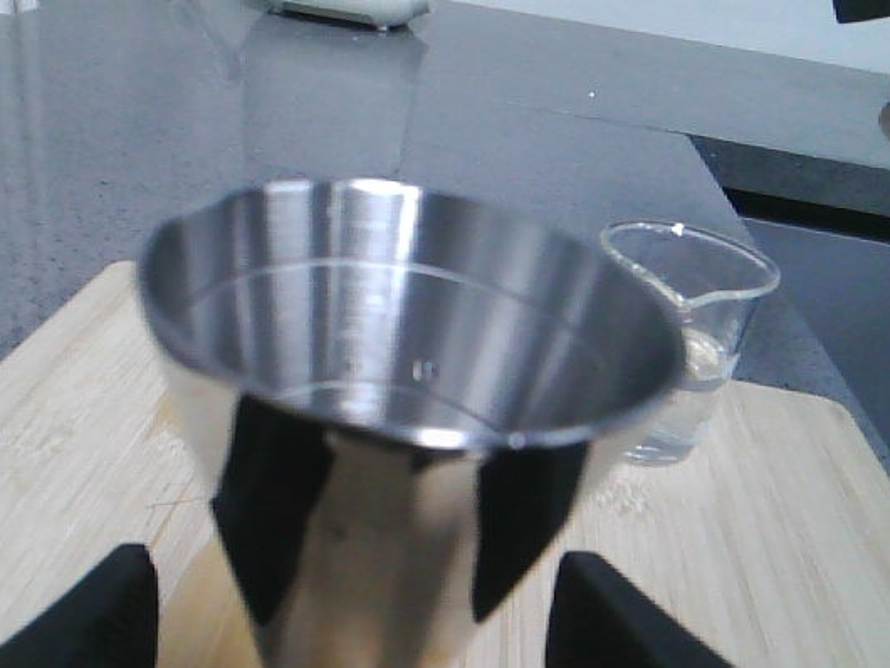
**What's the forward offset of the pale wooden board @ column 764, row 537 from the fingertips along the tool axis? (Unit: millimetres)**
About 99 mm.

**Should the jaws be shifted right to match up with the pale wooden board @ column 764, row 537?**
Yes.

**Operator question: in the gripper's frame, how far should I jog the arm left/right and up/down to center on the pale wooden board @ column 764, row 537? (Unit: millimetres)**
Right 112 mm / down 52 mm.

